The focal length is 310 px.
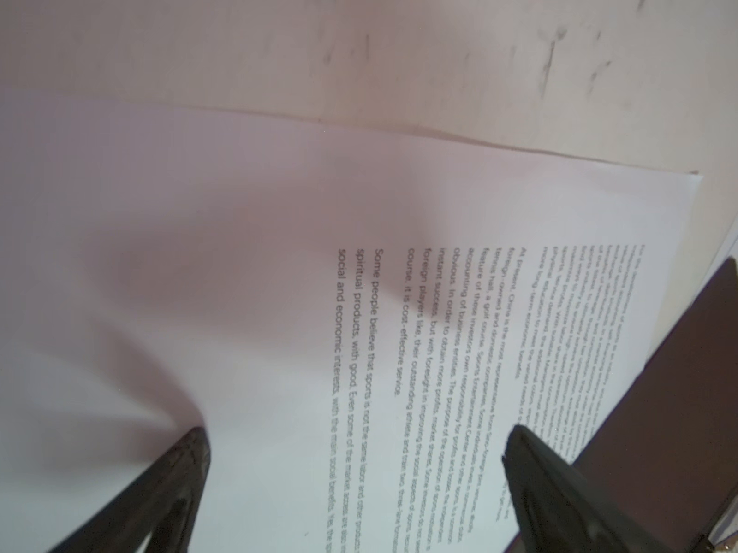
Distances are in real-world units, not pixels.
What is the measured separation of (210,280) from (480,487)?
159 mm

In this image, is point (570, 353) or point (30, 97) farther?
point (570, 353)

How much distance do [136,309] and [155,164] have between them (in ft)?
0.118

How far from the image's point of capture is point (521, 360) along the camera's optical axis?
0.149 metres

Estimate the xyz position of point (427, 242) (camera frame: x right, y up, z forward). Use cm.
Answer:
(2.1, 1.2, 11.2)

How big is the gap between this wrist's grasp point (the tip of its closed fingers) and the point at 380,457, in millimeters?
40

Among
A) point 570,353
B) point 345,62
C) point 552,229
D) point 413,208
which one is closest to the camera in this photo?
point 345,62

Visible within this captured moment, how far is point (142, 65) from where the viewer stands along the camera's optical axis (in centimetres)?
6.8

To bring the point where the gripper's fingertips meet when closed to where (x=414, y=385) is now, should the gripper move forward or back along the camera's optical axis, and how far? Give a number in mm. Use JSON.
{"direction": "forward", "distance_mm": 32}

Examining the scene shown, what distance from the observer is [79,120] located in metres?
0.066

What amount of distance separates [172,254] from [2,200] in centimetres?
3.4

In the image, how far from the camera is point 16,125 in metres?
0.062

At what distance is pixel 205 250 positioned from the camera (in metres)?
0.083

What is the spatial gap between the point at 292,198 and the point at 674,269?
8.60 inches

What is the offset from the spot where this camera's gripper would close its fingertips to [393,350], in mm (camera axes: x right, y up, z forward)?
(14, 23, 23)

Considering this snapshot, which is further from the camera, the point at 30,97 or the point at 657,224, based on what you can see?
the point at 657,224

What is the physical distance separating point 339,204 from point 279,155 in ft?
0.072

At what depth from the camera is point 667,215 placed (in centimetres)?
16.9

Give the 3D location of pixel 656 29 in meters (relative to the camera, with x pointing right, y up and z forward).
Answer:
(0.119, 0.096, 0.133)

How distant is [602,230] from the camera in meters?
0.150

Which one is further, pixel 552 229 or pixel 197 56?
pixel 552 229

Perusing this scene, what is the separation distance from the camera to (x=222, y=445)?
0.099 metres

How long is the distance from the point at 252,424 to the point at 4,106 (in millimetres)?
97

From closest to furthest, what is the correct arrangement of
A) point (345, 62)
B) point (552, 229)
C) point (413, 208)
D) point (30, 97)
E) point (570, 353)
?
1. point (30, 97)
2. point (345, 62)
3. point (413, 208)
4. point (552, 229)
5. point (570, 353)

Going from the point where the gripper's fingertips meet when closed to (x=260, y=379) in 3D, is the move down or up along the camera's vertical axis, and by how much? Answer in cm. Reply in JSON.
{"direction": "up", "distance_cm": 1.8}

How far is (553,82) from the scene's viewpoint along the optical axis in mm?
118

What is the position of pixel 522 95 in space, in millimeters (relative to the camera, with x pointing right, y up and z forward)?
(55, 61, 114)
